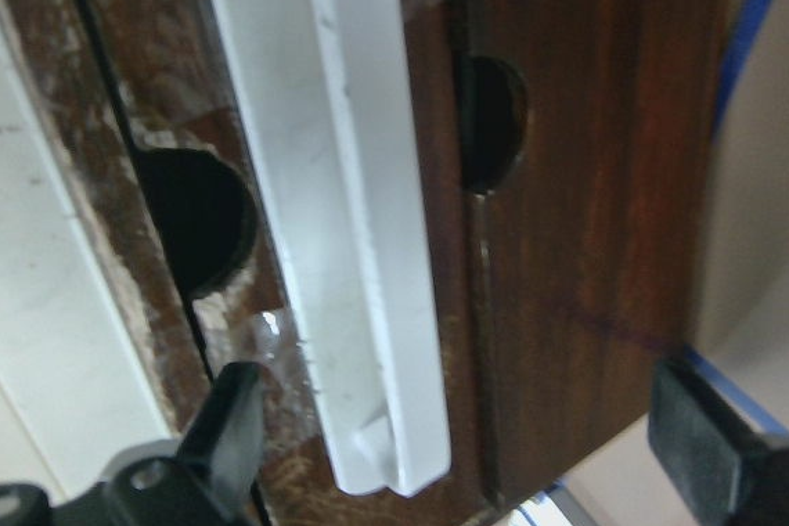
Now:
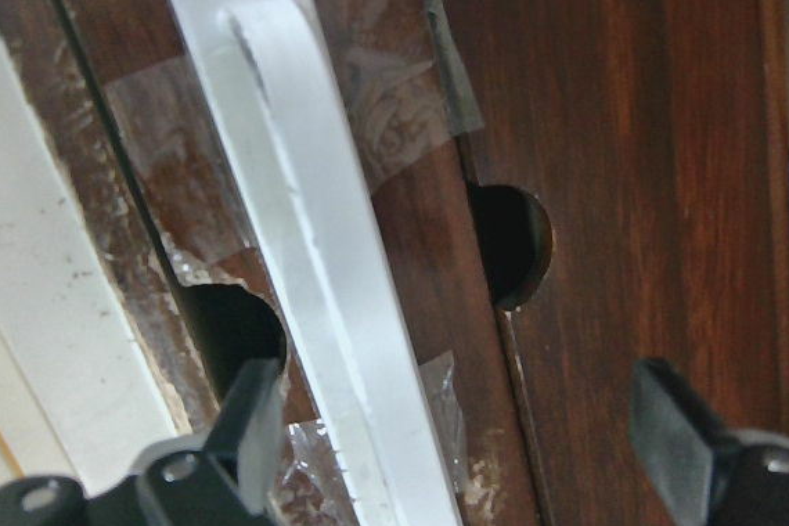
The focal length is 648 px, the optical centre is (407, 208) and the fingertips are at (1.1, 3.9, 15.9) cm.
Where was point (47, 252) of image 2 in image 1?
out of view
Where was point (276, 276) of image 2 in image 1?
[254, 142]
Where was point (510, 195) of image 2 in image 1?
[489, 71]
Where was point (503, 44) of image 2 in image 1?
out of view
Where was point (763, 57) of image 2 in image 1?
out of view
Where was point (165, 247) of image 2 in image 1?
[123, 98]
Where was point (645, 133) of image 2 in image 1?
[621, 16]
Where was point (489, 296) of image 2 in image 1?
[460, 179]
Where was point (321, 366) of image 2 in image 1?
[299, 248]
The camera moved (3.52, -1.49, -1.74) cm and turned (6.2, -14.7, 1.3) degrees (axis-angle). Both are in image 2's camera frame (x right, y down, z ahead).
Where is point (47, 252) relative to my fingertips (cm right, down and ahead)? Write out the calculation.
Same point in image 1: out of view, so can't triangulate
Depth by eye ≈ 14.7 cm
Right of the camera = (x - centre x) · depth / focal length = (47 - 407) · 14.7 / 648 = -8.2 cm
Down from the camera = (y - centre y) · depth / focal length = (252 - 208) · 14.7 / 648 = 1.0 cm
From the fingertips = (right, down, depth) - fingertips = (-8.2, 1.0, 14.7) - (1.1, 3.9, 15.9) = (-9.3, -2.9, -1.2) cm
Between the fingers? no
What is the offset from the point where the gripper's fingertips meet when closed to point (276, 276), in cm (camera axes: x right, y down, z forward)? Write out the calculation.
Same point in image 1: (254, 142)
Lens distortion: small
Without the rotation = (254, 142) rotated by (-6.2, 14.7, -1.3) degrees = (423, 215)
Disparity in x = 423 - 276 = 147 px
Pixels from centre = 423 - 407 = 16 px
Depth = (focal length · move right - pixels from centre · move ahead) / disparity = (648 · 3.52 - 16 · (-1.74)) / 147 = (2280.96 - (-27.84)) / 147 = 2308.8 / 147 = 15.7 cm
Right of the camera = (x - centre x) · depth / focal length = (276 - 407) · 15.7 / 648 = -3.2 cm
Down from the camera = (y - centre y) · depth / focal length = (276 - 208) · 15.7 / 648 = 1.6 cm
From the fingertips = (right, down, depth) - fingertips = (-3.2, 1.6, 15.7) - (1.1, 3.9, 15.9) = (-4.3, -2.3, -0.2) cm
Between the fingers? no
